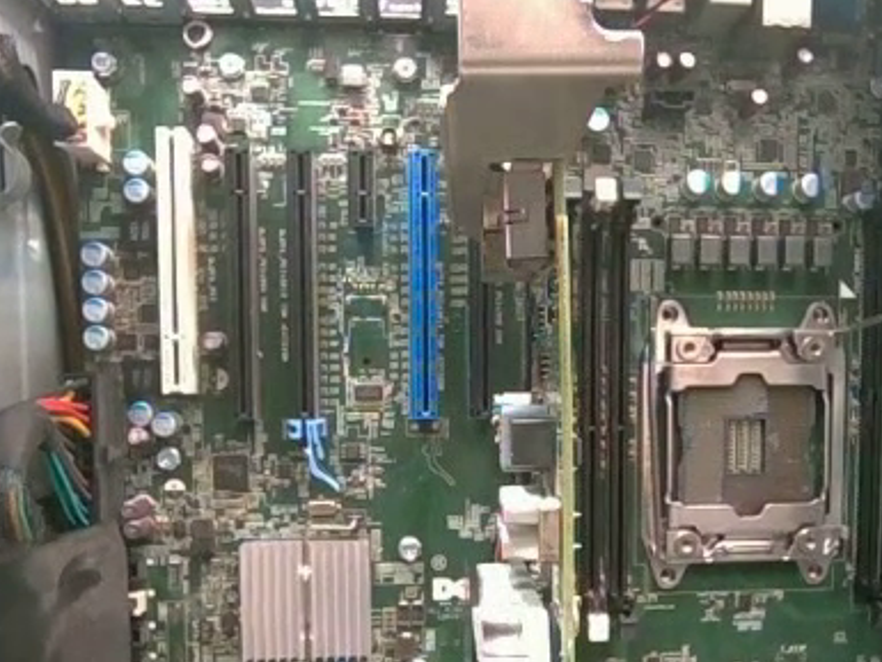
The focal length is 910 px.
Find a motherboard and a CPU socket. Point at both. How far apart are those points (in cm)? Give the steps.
Motherboard: pixel (342, 392), depth ≈ 31.4 cm
CPU socket: pixel (743, 408), depth ≈ 32.4 cm
Gap across the image ≈ 14.2 cm
Depth gap = 32.4 − 31.4 = 1.0 cm
Straight-line distance = √(gap across the image² + depth gap²) = √(14.2² + 1.0²) = 14.2 cm
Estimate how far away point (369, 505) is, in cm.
31.7
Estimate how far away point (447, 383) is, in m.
0.315
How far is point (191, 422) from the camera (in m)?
0.309
